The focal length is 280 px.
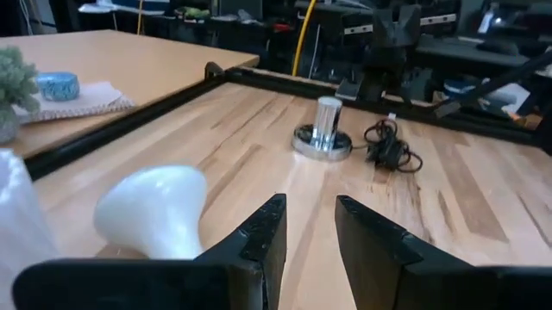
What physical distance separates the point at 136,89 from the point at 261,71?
0.371 m

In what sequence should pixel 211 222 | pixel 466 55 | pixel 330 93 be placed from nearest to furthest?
pixel 211 222 < pixel 330 93 < pixel 466 55

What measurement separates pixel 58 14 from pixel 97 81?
397.1 cm

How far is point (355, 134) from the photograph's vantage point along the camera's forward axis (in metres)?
0.528

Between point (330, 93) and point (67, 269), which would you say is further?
point (330, 93)

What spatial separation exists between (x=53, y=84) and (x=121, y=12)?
81.92 inches

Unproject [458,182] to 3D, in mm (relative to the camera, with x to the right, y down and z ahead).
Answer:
(272, 38, 419)

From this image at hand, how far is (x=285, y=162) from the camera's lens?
1.359ft

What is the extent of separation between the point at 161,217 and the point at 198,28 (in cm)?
217.4

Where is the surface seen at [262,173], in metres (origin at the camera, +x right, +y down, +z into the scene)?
(-0.022, 0.021, 0.382)

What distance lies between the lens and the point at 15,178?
5.28 inches

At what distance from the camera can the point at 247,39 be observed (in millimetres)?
2443

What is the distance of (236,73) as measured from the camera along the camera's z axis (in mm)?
733

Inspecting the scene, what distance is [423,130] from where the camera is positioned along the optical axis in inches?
23.22

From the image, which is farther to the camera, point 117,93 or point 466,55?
point 466,55

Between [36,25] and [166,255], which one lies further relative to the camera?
[36,25]

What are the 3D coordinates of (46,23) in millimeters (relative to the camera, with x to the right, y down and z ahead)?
(-2918, -1687, 3475)

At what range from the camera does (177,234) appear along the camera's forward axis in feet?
0.707

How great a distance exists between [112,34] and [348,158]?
1.186 m

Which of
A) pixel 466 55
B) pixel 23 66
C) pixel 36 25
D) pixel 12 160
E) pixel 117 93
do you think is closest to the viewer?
pixel 12 160

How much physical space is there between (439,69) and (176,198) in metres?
0.968

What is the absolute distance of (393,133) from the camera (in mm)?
459

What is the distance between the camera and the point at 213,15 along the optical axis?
7.414 feet
